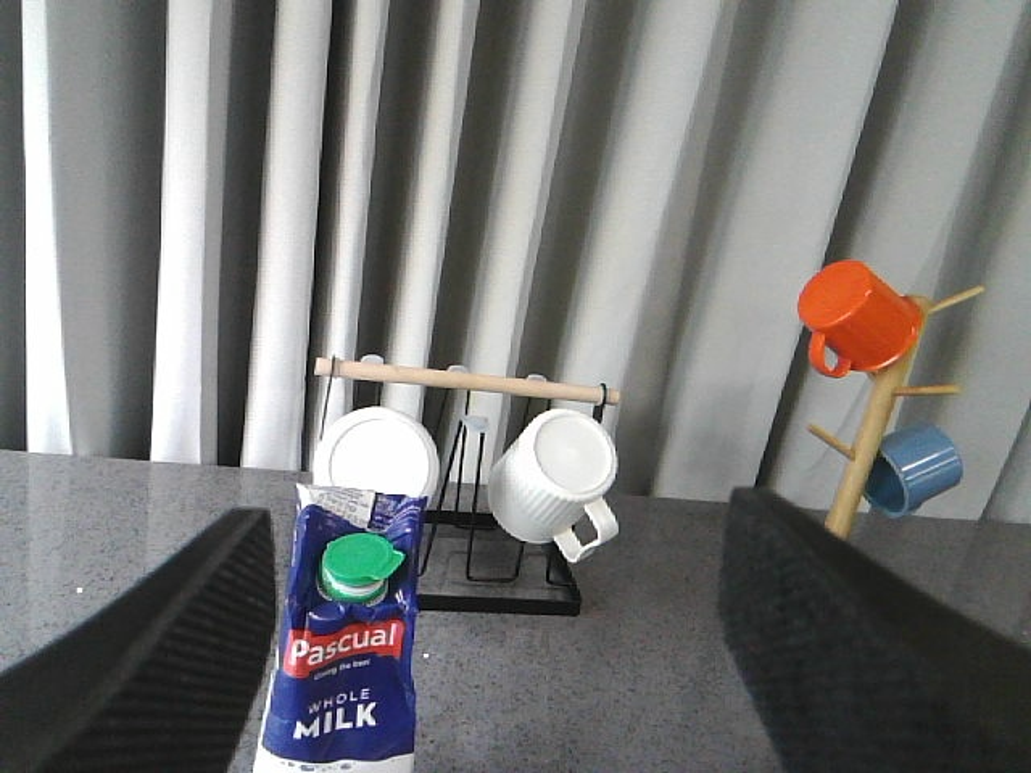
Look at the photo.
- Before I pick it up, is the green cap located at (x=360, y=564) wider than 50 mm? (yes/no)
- No
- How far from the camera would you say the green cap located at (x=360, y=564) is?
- Estimated at 13.6 in.
